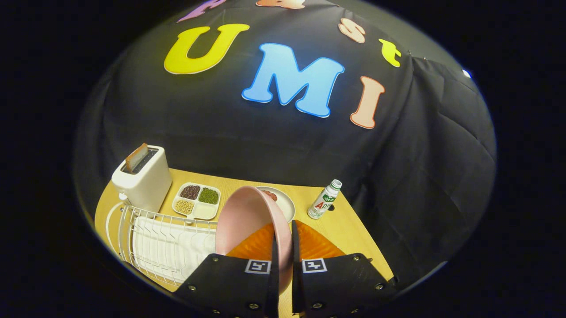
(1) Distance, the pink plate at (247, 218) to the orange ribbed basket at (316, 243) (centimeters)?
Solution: 14.6 centimeters
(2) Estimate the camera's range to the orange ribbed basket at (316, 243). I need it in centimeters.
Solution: 9.4 centimeters
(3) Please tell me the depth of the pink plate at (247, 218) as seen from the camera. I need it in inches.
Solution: 8.2 inches
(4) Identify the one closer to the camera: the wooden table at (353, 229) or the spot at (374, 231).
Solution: the wooden table at (353, 229)
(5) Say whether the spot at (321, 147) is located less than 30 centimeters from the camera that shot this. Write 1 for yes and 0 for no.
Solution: 0
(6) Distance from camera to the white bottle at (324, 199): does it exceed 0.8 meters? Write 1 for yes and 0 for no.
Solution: 0
